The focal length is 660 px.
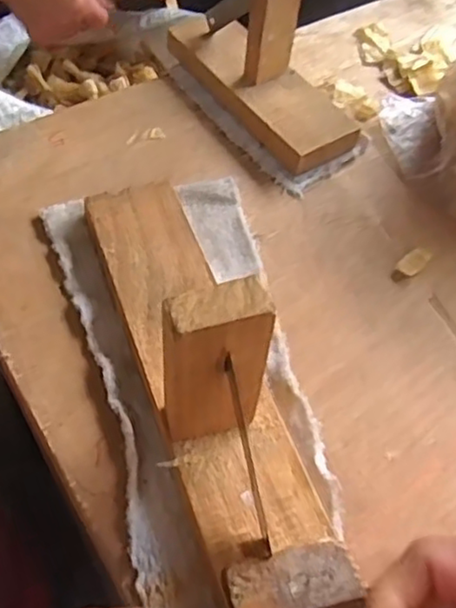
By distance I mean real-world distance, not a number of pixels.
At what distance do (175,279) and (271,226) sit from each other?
9.4 cm

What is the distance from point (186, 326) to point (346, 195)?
25.6 cm

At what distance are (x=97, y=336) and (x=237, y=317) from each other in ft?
0.479

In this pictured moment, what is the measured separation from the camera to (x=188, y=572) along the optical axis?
1.060 feet

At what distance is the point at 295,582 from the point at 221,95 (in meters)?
0.353

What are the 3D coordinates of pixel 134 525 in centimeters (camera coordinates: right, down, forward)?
(-4.6, 10.5, 32.9)

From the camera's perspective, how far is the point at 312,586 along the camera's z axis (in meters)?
0.297

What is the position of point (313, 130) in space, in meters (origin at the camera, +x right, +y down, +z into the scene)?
(0.061, -0.125, 0.474)

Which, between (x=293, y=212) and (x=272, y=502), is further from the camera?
(x=293, y=212)

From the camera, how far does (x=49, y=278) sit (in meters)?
0.409

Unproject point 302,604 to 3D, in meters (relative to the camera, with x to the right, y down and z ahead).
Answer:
(0.030, 0.122, 0.292)

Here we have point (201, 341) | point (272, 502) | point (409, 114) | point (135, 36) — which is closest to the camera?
point (201, 341)

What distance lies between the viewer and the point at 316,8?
739 millimetres

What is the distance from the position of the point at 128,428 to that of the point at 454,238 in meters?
0.260

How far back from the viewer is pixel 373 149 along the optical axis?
511 mm

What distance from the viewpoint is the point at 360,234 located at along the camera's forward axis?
0.458 metres

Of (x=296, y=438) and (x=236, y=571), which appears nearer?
(x=236, y=571)

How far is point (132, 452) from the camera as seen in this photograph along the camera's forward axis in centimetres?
34.6

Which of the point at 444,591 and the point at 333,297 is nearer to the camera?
the point at 444,591

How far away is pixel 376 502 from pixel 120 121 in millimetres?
317

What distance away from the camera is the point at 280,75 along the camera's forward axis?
1.668 feet

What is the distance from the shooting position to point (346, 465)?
36.6 centimetres

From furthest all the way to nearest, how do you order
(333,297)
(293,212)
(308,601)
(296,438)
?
(293,212)
(333,297)
(296,438)
(308,601)
